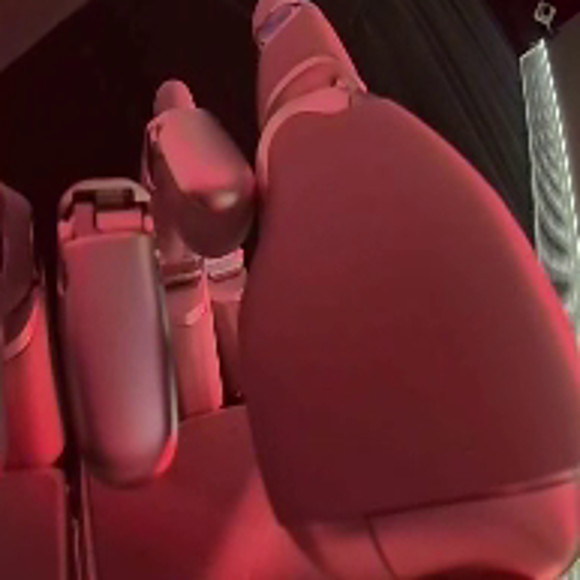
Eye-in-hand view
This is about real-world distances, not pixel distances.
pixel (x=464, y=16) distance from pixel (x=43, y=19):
7.6 feet
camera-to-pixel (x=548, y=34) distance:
7.8 feet
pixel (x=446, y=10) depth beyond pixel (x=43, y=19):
4.9 feet
